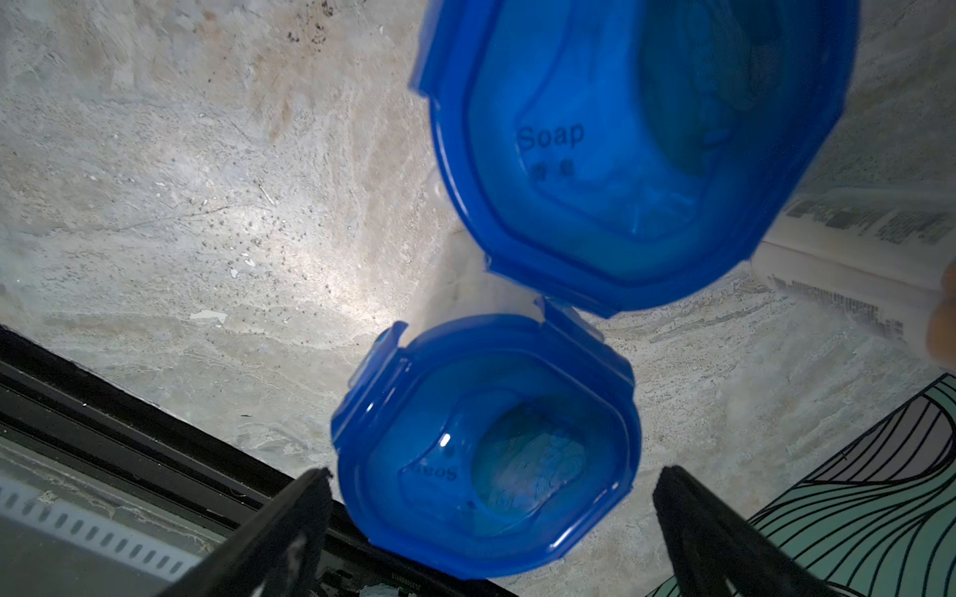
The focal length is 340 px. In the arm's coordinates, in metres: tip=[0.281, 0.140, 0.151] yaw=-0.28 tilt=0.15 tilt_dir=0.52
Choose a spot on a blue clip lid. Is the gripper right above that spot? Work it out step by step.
Blue clip lid: at (632, 125)
Going straight down, the gripper lands at: (487, 473)
Offset right in the image ≈ 0.031 m
Offset up in the image ≈ 0.087 m
Image right, in the arm's axes = (cos(yaw), sin(yaw)) = (cos(-0.28), sin(-0.28)) = (0.961, -0.276)
Image up, in the arm's axes = (-sin(yaw), cos(yaw)) = (0.276, 0.961)
Move = offset right * image right + offset up * image up = 0.031 * (0.961, -0.276) + 0.087 * (0.276, 0.961) = (0.054, 0.075) m
New position = tip + move = (0.281, 0.140) + (0.054, 0.075) = (0.335, 0.215) m
Distance to move = sqrt(0.054^2 + 0.075^2) = 0.092 m
Lined up (within 0.02 m)? 0.092 >= 0.02, so no
